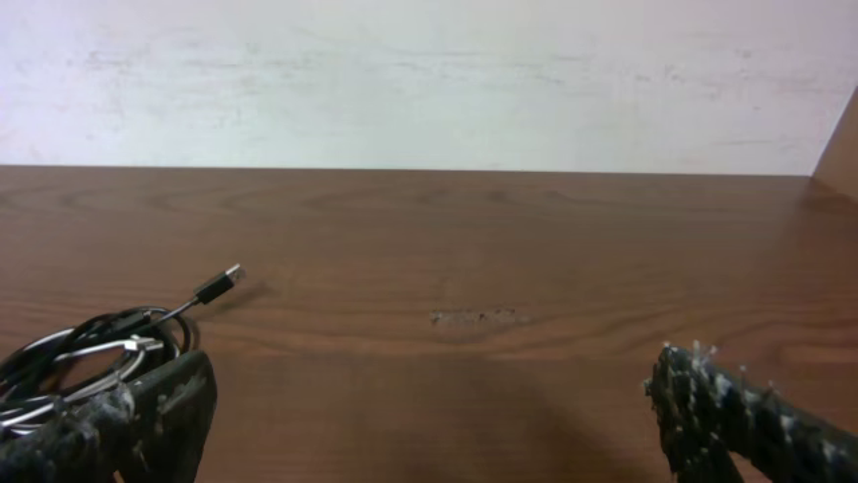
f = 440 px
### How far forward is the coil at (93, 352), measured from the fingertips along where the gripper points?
About 17.5 cm

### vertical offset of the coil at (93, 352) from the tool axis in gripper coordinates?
13.1 cm down

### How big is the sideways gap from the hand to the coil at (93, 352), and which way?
24.0 cm left

